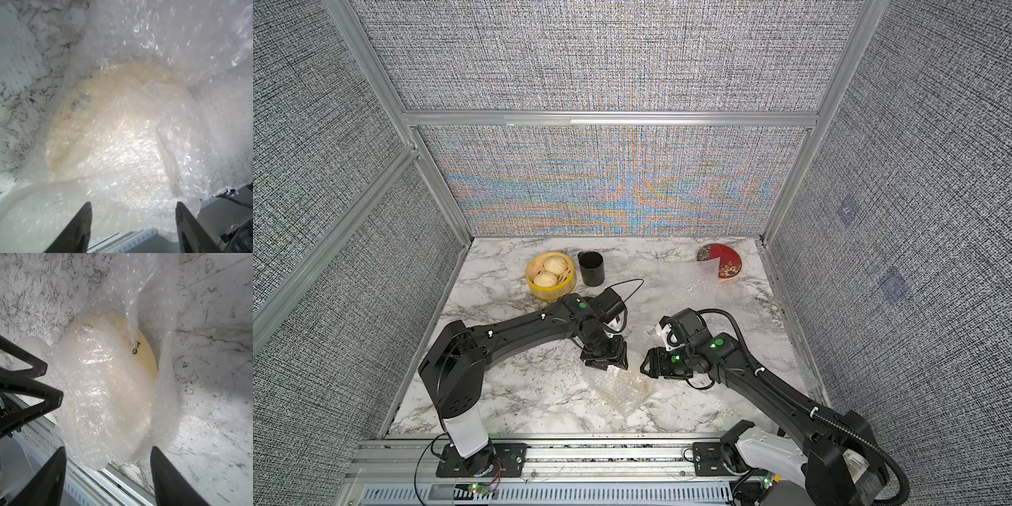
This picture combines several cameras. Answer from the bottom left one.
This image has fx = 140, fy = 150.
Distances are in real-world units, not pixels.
For the log: distance between the spot at 187,438 and the spot at 187,460?
Somewhere around 0.026 m.
For the log: distance between the spot at 56,283 and the spot at 189,269?
Somewhere around 0.194 m.
For the log: distance between the spot at 190,269 and the spot at 16,329?
Somewhere around 0.341 m.
Tell me which of the spot at 217,364 and the spot at 56,283 sits nearer to the lens.
It looks like the spot at 217,364 is nearer.
